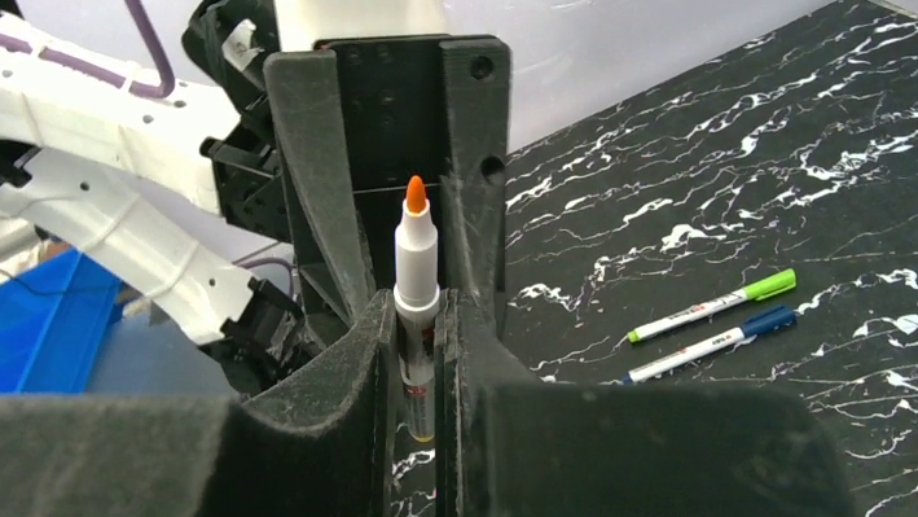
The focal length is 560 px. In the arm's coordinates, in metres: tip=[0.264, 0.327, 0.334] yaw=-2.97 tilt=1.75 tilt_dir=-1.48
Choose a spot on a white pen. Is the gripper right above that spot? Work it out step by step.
White pen: at (414, 296)
Going straight down, the gripper lands: below the image
Offset right in the image: about 0.006 m
Offset up in the image: about -0.016 m, ignoring height (the point only appears above the landing spot because of the viewpoint)
Image right, in the arm's axes = (cos(yaw), sin(yaw)) = (cos(-2.97), sin(-2.97)) = (-0.985, -0.171)
Image up, in the arm's axes = (-sin(yaw), cos(yaw)) = (0.171, -0.985)
Move = offset right * image right + offset up * image up = 0.006 * (-0.985, -0.171) + (-0.016) * (0.171, -0.985) = (-0.009, 0.015) m
Target = tip + move = (0.264, 0.327) + (-0.009, 0.015) = (0.255, 0.342) m
Length of the move = sqrt((-0.009)^2 + 0.015^2) = 0.017 m
Lined up (within 0.02 m)? 0.017 < 0.02, so yes
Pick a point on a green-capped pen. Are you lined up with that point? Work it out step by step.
Green-capped pen: at (712, 305)
Going straight down, the gripper lands: below the image
Offset right in the image: about 0.119 m
Offset up in the image: about 0.213 m
Image right, in the arm's axes = (cos(yaw), sin(yaw)) = (cos(-2.97), sin(-2.97)) = (-0.985, -0.171)
Image up, in the arm's axes = (-sin(yaw), cos(yaw)) = (0.171, -0.985)
Move = offset right * image right + offset up * image up = 0.119 * (-0.985, -0.171) + 0.213 * (0.171, -0.985) = (-0.081, -0.230) m
Target = tip + move = (0.264, 0.327) + (-0.081, -0.230) = (0.183, 0.097) m
Length of the move = sqrt((-0.081)^2 + (-0.230)^2) = 0.244 m
Lined up (within 0.02 m)? 0.244 >= 0.02, so no
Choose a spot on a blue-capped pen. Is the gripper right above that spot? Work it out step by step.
Blue-capped pen: at (712, 344)
Going straight down, the gripper lands: below the image
Offset right in the image: about 0.106 m
Offset up in the image: about 0.179 m
Image right, in the arm's axes = (cos(yaw), sin(yaw)) = (cos(-2.97), sin(-2.97)) = (-0.985, -0.171)
Image up, in the arm's axes = (-sin(yaw), cos(yaw)) = (0.171, -0.985)
Move = offset right * image right + offset up * image up = 0.106 * (-0.985, -0.171) + 0.179 * (0.171, -0.985) = (-0.074, -0.194) m
Target = tip + move = (0.264, 0.327) + (-0.074, -0.194) = (0.190, 0.133) m
Length of the move = sqrt((-0.074)^2 + (-0.194)^2) = 0.208 m
Lined up (within 0.02 m)? 0.208 >= 0.02, so no
